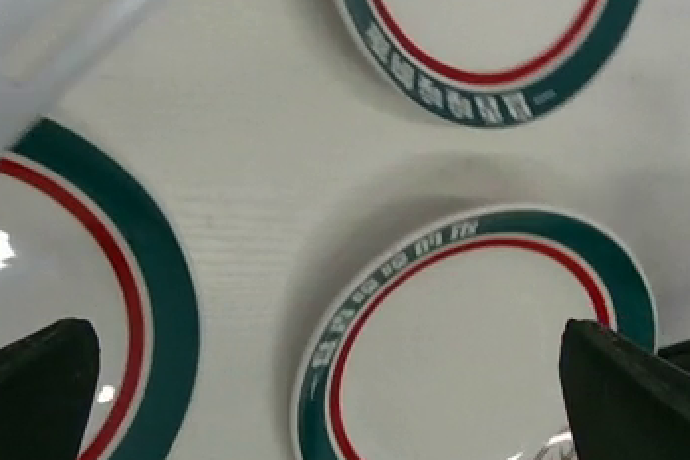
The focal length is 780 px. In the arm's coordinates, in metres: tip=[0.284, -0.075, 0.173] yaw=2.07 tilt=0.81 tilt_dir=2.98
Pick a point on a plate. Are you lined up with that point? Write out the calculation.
Plate: pixel (433, 439)
Going straight down, the gripper lands at: (93, 191)
Offset right in the picture ~ 0.169 m
Offset up in the picture ~ -0.160 m
Picture right, in the arm's axes = (cos(yaw), sin(yaw)) = (cos(2.07), sin(2.07)) = (-0.479, 0.878)
Picture up, in the arm's axes = (-sin(yaw), cos(yaw)) = (-0.878, -0.479)
Move = offset right * picture right + offset up * picture up = 0.169 * (-0.479, 0.878) + (-0.160) * (-0.878, -0.479) = (0.060, 0.225) m
Target = tip + move = (0.284, -0.075) + (0.060, 0.225) = (0.344, 0.150) m
Distance to move = sqrt(0.060**2 + 0.225**2) = 0.233 m
Lined up (within 0.02 m)? 0.233 >= 0.02, so no
